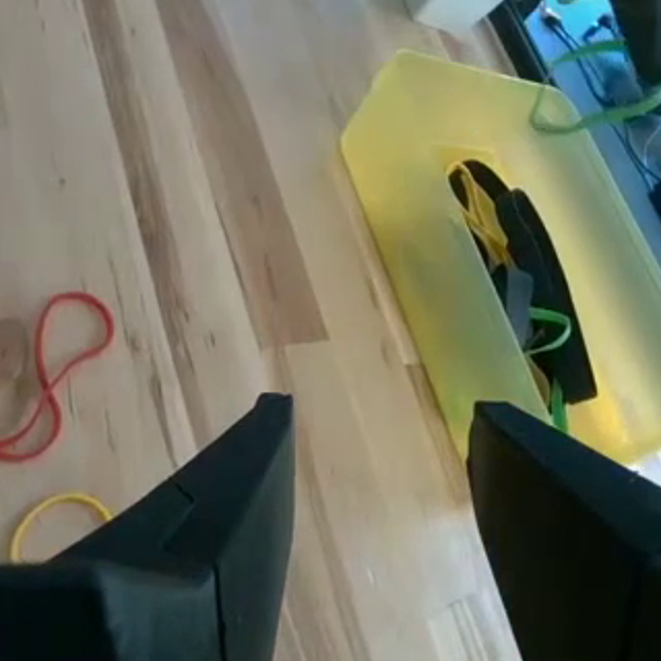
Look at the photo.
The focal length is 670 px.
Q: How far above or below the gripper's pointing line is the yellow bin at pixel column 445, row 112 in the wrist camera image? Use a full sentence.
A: Relative to where the jaws point in the wrist view, the yellow bin is 1.8 centimeters up.
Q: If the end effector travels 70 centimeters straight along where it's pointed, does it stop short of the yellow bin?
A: No
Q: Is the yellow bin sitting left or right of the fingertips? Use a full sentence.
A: The lateral correction needed for the yellow bin is to the right.
